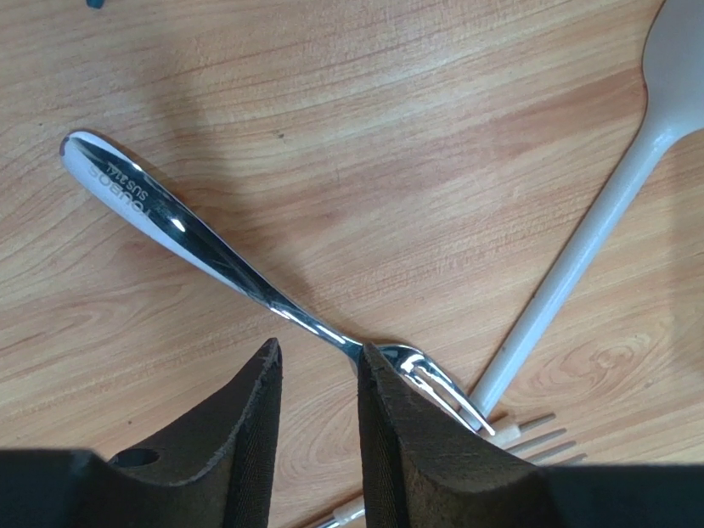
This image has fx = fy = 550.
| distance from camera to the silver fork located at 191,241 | 15cm. |
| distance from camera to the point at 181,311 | 17cm. |
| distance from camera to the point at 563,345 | 21cm. |
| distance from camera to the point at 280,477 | 21cm. |
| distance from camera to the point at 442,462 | 7cm. |
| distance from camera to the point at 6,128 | 13cm. |
